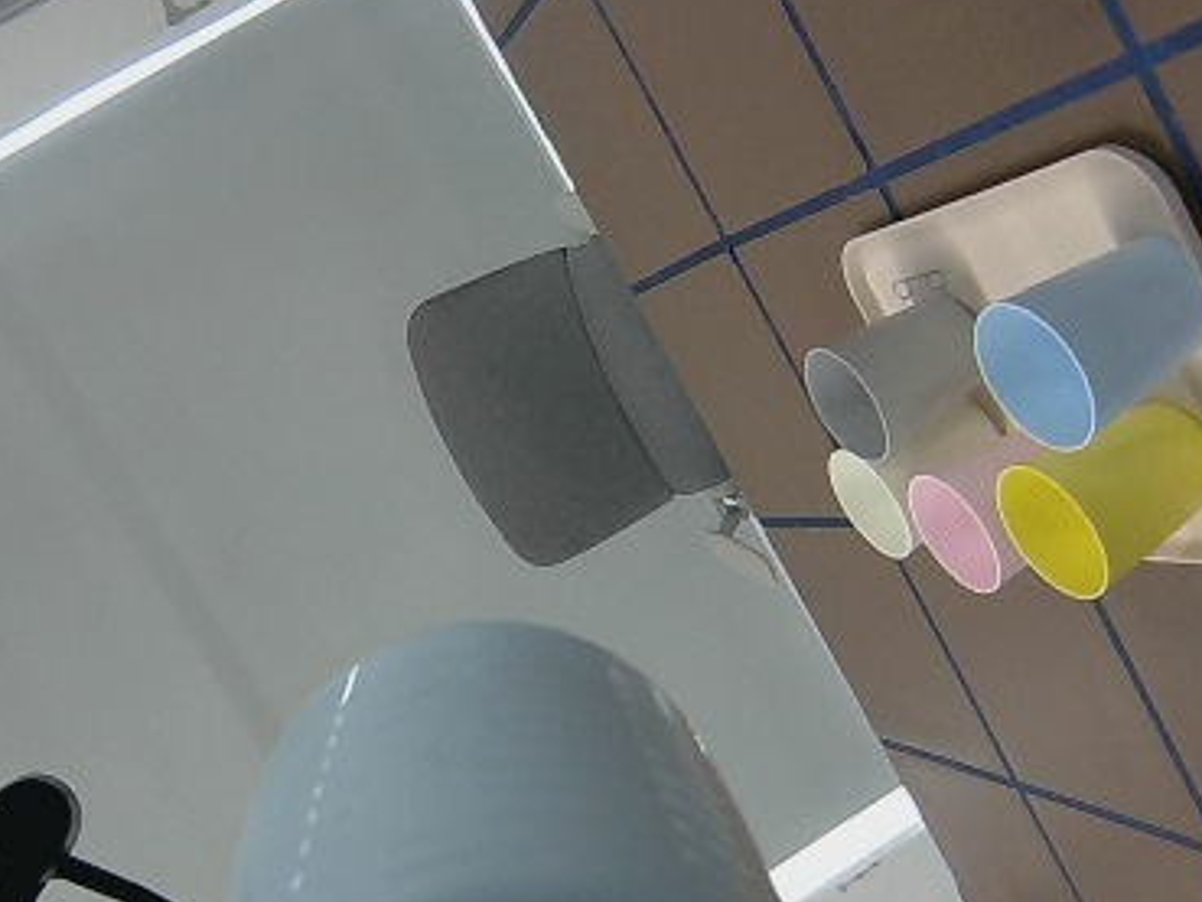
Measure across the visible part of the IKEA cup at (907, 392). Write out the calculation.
Physical size ≈ 7.2 cm
Edge pixels: (874, 323), (928, 435)
Size in pixels = √((928 − 874)² + (435 − 323)²) = 124 px
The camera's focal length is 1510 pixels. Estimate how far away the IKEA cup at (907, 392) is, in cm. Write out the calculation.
Distance from the camera = focal length × physical size ÷ size in pixels = 1510 × 7.2 ÷ 124 = 87.7 cm
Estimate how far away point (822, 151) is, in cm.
90.6
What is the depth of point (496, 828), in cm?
13.2
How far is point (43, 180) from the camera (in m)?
2.12
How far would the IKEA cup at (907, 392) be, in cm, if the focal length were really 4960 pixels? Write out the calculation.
Distance from the camera = focal length × physical size ÷ size in pixels = 4960 × 7.2 ÷ 124 = 288.0 cm
